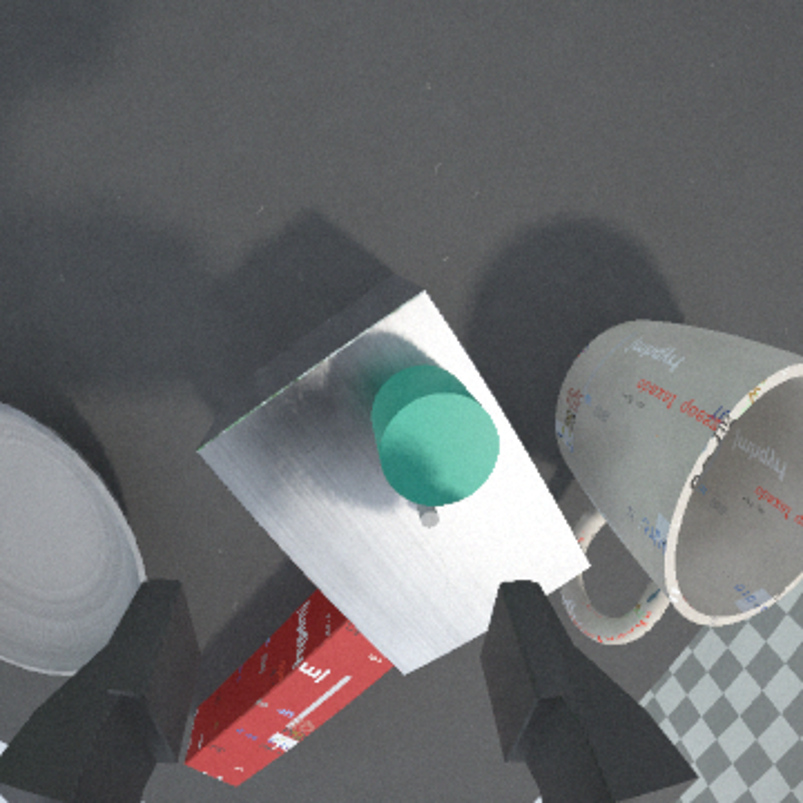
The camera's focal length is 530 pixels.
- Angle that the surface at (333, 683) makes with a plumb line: 90°
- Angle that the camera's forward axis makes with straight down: 19°
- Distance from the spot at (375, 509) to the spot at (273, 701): 12 centimeters
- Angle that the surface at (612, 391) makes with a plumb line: 3°
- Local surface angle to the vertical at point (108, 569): 58°
